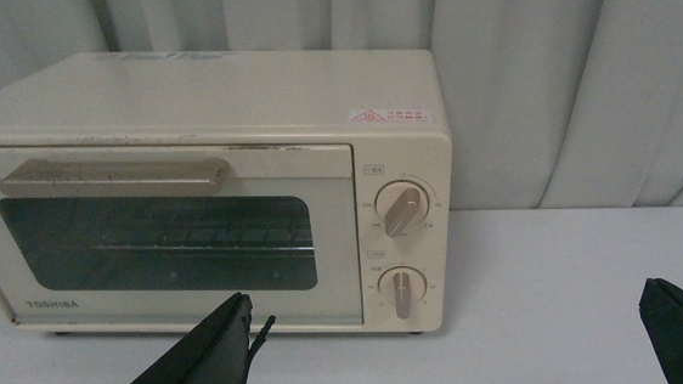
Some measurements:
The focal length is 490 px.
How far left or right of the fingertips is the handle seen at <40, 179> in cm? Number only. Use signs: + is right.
-21.8

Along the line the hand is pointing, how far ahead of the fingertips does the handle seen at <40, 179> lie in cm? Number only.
17.6

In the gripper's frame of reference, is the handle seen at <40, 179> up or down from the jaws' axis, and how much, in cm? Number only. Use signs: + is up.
-7.0

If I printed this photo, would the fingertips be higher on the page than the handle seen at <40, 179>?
no

